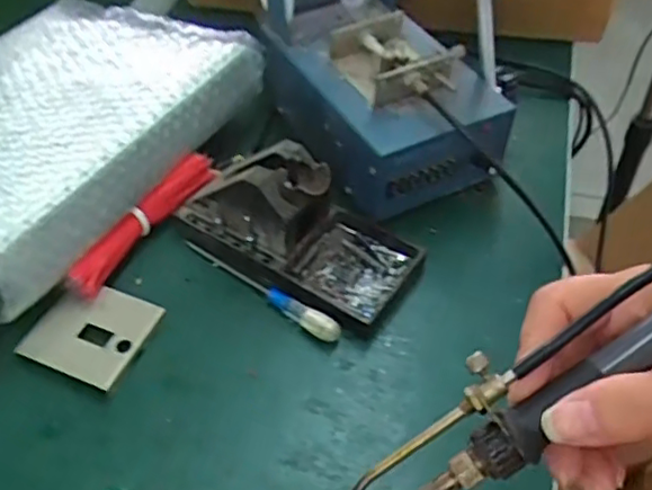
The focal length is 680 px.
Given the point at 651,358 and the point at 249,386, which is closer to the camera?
the point at 651,358

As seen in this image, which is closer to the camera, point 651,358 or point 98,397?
point 651,358

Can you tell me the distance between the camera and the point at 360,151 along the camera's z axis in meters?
0.461

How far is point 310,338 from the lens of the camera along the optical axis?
42.3cm

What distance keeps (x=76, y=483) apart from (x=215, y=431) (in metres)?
0.076

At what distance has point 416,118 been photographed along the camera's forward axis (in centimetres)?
47.0

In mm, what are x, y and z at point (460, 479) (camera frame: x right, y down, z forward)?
(48, 83, 247)

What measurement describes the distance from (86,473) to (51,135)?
0.222 metres

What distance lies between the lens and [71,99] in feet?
1.578

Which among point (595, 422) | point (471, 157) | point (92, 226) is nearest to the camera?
point (595, 422)

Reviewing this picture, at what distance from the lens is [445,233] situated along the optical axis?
19.33 inches

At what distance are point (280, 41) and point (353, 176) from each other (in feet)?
0.431

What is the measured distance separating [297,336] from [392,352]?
59 millimetres

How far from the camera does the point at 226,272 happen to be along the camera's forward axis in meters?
0.457

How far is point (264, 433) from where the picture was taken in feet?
1.237

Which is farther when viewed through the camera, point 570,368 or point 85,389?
point 85,389

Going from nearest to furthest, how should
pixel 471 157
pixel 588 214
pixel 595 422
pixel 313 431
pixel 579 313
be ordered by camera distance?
pixel 595 422 → pixel 579 313 → pixel 313 431 → pixel 471 157 → pixel 588 214

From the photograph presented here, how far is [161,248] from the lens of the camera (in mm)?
469

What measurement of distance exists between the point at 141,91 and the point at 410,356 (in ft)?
0.853

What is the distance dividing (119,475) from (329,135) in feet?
0.889

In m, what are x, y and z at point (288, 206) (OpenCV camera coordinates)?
(-0.023, -0.024, 0.424)

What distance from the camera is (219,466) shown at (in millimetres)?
364

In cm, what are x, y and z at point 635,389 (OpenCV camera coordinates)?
(10.3, 4.8, 23.1)
